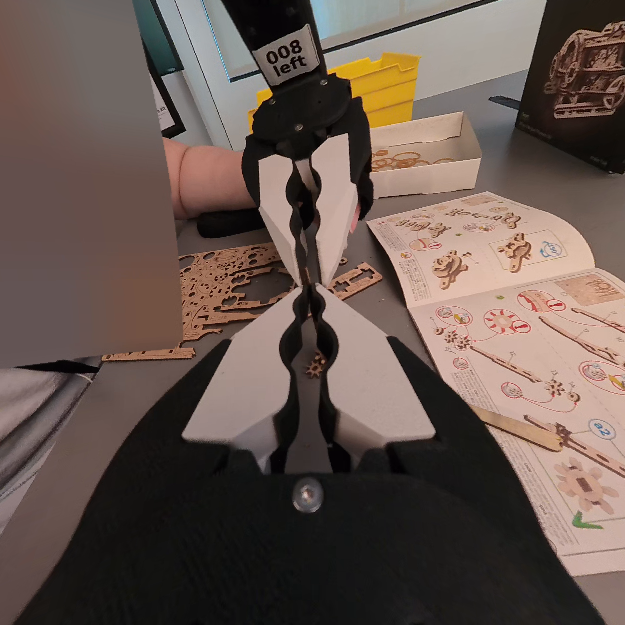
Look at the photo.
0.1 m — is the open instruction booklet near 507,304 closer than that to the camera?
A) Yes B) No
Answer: B
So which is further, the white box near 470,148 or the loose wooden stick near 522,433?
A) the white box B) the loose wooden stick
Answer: A
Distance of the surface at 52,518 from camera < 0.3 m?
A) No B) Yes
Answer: B
